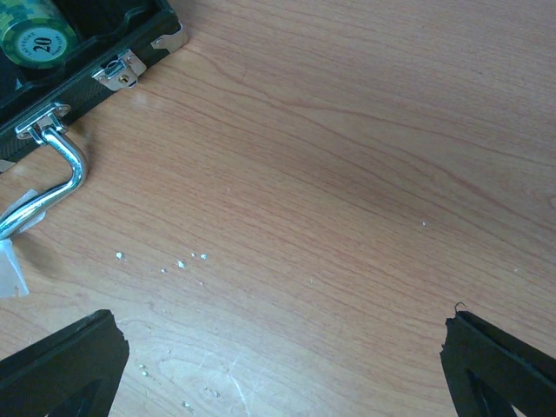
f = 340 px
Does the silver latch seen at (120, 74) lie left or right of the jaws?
left
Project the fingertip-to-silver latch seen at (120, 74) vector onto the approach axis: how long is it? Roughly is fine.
137 mm
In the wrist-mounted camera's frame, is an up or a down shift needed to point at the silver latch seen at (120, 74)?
up
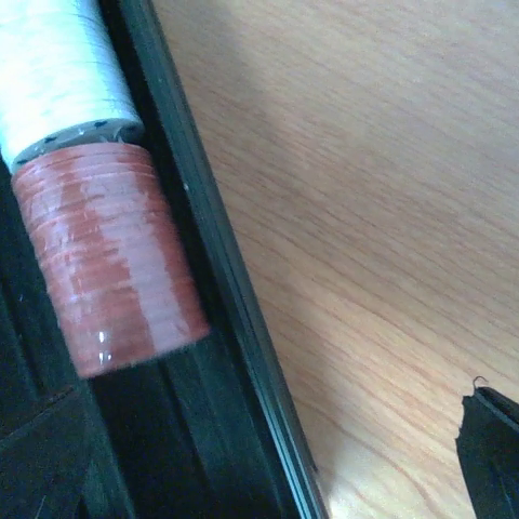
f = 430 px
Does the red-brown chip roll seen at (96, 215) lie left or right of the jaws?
left
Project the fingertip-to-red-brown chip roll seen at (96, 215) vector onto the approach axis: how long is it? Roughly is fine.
26 mm
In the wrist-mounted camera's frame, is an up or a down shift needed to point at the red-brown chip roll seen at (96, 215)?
up
